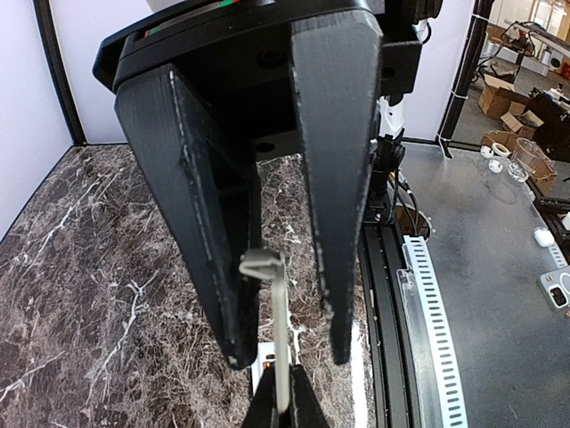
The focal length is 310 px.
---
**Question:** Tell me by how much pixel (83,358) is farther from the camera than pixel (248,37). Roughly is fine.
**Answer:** Approx. 27 cm

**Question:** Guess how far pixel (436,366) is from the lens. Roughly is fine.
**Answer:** Approx. 34 cm

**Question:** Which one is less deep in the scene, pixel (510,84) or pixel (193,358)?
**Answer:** Pixel (193,358)

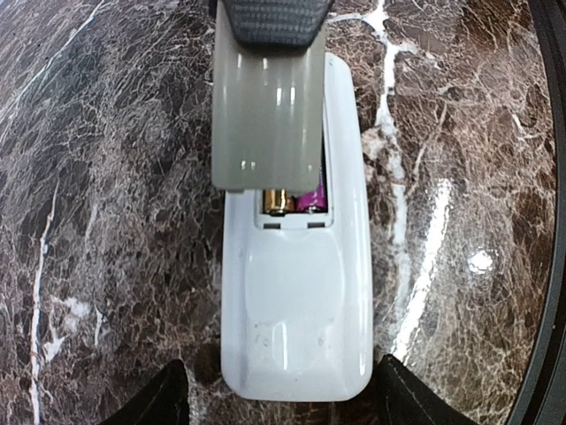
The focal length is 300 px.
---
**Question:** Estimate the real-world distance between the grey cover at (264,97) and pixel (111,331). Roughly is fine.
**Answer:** Approx. 11 cm

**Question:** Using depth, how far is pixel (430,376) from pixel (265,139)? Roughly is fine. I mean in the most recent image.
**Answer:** Approx. 10 cm

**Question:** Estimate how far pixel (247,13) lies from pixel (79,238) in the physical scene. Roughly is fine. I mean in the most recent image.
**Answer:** Approx. 13 cm

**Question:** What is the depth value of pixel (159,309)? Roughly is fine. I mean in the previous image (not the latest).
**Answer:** Approx. 40 cm

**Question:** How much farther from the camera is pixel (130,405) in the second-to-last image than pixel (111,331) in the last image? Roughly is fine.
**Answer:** 19 cm

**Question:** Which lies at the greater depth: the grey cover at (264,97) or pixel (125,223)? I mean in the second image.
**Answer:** Pixel (125,223)

